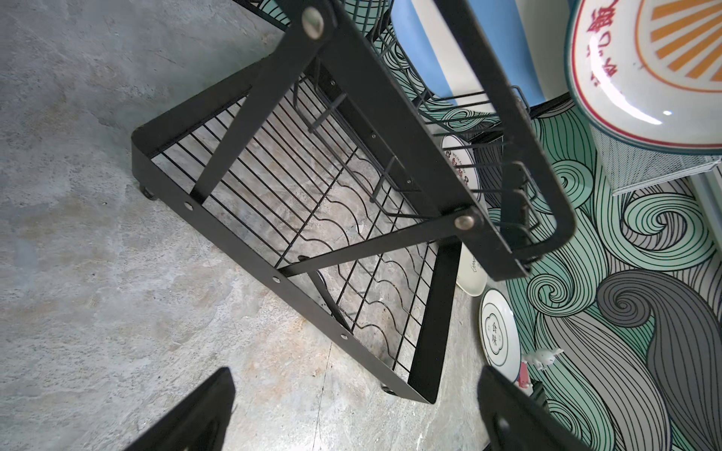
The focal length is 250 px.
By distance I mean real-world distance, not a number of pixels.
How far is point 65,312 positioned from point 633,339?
0.997 meters

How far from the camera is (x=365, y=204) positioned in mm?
425

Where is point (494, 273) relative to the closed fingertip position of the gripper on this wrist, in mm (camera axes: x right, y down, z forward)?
(77, -29, 45)

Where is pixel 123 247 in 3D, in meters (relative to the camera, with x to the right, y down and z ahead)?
(-0.204, 0.012, 0.222)

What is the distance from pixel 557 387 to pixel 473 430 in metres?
0.417

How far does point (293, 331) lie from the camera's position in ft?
0.990

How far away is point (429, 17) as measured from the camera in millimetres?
206

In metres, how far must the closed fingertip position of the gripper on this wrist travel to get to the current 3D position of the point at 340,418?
0.273

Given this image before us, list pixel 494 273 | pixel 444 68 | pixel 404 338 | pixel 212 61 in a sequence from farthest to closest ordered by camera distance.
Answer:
pixel 404 338 > pixel 212 61 > pixel 444 68 > pixel 494 273

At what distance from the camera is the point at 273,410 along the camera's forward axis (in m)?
0.266

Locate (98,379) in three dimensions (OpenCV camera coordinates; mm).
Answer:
(-197, 106, 193)

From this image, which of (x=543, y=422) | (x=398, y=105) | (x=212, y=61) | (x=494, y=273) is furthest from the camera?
(x=212, y=61)

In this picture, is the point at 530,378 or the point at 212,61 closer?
the point at 212,61

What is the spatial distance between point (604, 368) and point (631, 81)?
2.493ft

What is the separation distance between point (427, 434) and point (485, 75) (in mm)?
474

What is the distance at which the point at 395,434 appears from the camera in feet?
1.177

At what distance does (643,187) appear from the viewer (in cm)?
59.0

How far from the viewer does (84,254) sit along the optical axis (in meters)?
0.205

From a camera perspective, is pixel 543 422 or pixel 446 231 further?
pixel 446 231

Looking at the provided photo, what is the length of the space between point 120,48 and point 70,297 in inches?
9.14

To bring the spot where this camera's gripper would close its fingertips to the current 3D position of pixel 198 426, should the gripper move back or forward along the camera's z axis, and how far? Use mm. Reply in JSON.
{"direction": "back", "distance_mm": 23}

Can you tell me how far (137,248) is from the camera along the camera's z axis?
8.97 inches

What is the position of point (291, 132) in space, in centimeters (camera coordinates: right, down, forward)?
(-9.3, -13.3, 36.5)

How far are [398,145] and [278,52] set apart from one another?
0.187 feet

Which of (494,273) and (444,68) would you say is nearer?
(494,273)

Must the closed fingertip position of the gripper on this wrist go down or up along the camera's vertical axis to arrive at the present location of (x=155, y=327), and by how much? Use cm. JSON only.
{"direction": "down", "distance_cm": 2.7}

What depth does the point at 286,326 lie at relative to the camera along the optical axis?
0.975 ft
